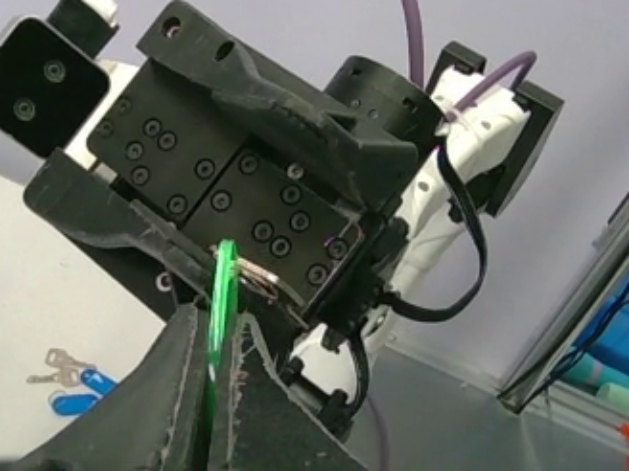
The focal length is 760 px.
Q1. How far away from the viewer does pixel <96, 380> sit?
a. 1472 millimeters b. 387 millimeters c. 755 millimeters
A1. c

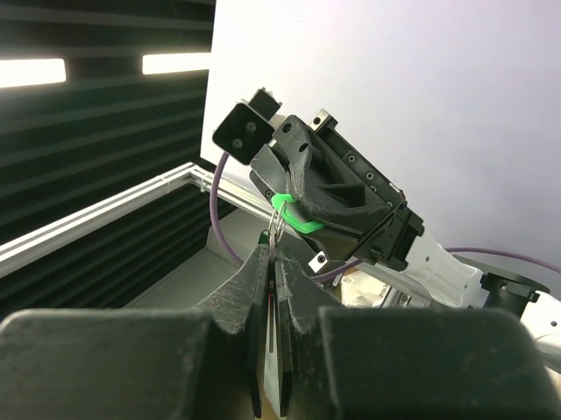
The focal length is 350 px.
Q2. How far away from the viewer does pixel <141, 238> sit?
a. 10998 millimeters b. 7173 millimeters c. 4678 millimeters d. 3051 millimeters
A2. d

